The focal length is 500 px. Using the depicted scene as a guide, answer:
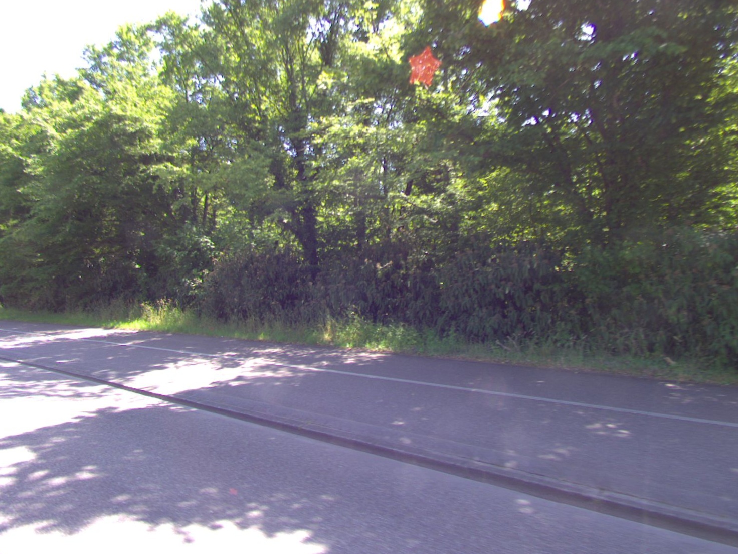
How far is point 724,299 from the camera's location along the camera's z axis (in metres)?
7.76

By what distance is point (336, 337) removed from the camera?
40.6 feet

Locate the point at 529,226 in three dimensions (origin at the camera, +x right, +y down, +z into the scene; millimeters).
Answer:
(4068, -1254, 13232)

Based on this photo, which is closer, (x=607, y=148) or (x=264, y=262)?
(x=607, y=148)

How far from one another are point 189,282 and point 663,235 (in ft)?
50.8

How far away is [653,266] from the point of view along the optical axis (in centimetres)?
952

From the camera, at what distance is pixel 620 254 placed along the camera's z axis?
385 inches

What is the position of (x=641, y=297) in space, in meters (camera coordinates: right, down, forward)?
(4.60, 0.33, 9.01)

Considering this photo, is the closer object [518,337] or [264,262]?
[518,337]

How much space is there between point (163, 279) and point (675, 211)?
19941mm

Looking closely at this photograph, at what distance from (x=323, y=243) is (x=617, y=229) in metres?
8.99

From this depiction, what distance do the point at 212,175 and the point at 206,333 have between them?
450cm

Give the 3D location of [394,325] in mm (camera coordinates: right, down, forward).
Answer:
(639, 1234, 13285)

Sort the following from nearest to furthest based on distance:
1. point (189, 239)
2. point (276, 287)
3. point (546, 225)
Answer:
point (546, 225) → point (276, 287) → point (189, 239)

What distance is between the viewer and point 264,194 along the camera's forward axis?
498 inches

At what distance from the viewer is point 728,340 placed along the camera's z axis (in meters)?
7.62

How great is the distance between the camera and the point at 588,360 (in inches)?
331

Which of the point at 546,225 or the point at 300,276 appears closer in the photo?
the point at 546,225

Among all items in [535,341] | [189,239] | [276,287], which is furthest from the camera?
[189,239]

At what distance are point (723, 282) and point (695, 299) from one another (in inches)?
30.4

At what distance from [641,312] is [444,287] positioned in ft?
16.4

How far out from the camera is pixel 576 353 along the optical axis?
9.15 meters

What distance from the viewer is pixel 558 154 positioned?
10020 millimetres
